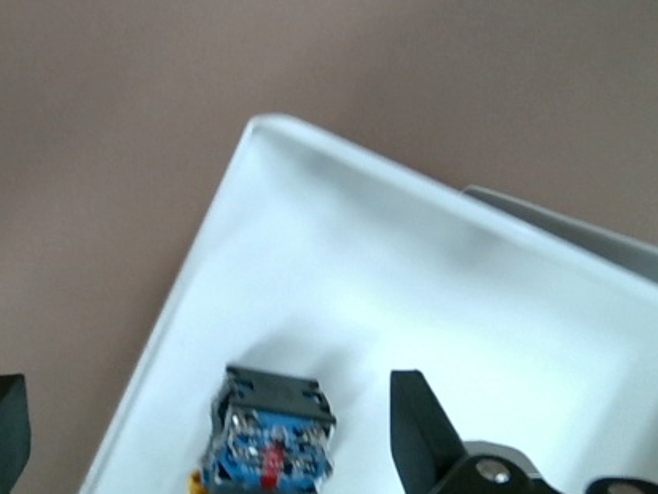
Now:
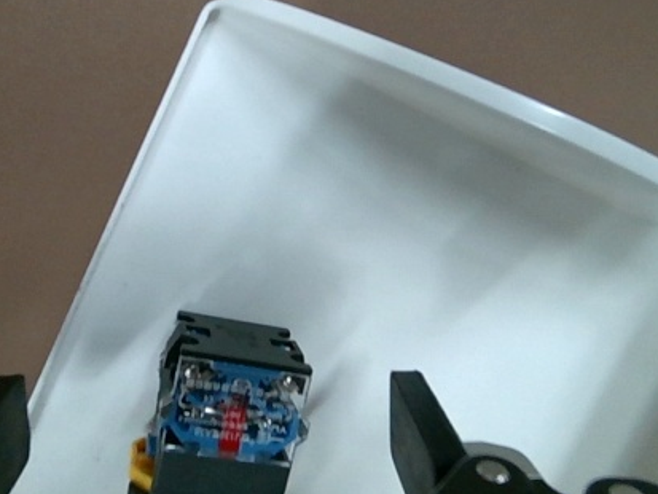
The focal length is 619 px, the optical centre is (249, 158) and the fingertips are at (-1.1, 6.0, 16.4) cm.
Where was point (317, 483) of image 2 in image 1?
out of view
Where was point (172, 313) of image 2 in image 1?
[221, 366]
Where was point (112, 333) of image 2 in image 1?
[171, 383]
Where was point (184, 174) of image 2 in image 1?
[231, 255]
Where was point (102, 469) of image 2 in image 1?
out of view
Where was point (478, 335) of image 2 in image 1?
[480, 387]
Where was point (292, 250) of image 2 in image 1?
[320, 316]
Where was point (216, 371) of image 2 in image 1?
[258, 419]
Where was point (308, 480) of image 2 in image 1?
out of view
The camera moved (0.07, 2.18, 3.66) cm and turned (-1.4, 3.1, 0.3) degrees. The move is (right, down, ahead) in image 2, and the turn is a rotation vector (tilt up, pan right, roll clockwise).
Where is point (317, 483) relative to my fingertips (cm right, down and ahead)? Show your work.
In image 1: out of view, so can't triangulate
Depth ≈ 18.4 cm
Right of the camera ≈ 2.1 cm
Down from the camera ≈ 9.8 cm
Offset = (right, down, depth) − fingertips = (2.1, 9.8, 18.4) − (-1.1, 6.0, 16.4) = (3.2, 3.8, 2.0) cm
Between the fingers? no
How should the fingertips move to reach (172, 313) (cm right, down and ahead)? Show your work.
In image 1: (221, 366)
Lens distortion: small
Without the rotation = (221, 366) rotated by (1.4, -3.1, -0.3) degrees = (189, 350)
Parallax in y = 350 − 313 = 37 px
Pixels from centre = 350 − 158 = 192 px
Depth = (focal length × move down − pixels from centre × move ahead) ÷ parallax = (619 × 2.18 − 192 × 3.66) ÷ 37 = (1349.42 − 702.72) ÷ 37 = 646.7 ÷ 37 = 17.5 cm
Right of the camera = (x − centre x) × depth ÷ focal length = (172 − 249) × 17.5 ÷ 619 = -2.2 cm
Down from the camera = (y − centre y) × depth ÷ focal length = (313 − 158) × 17.5 ÷ 619 = 4.4 cm
Offset = (right, down, depth) − fingertips = (-2.2, 4.4, 17.5) − (-1.1, 6.0, 16.4) = (-1.1, -1.6, 1.1) cm
Between the fingers? maybe
